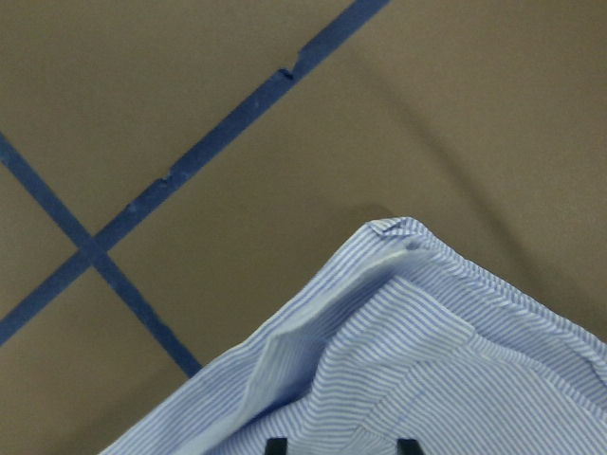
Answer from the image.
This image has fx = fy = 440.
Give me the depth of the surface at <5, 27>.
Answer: around 203 millimeters
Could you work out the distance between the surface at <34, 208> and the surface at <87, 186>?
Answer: around 31 millimeters
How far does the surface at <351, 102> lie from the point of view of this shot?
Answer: around 191 millimeters
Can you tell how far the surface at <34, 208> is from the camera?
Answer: around 215 millimeters
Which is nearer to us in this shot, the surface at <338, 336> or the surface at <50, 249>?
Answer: the surface at <338, 336>
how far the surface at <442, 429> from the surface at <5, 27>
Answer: around 271 millimeters
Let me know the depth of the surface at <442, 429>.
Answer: around 191 millimeters
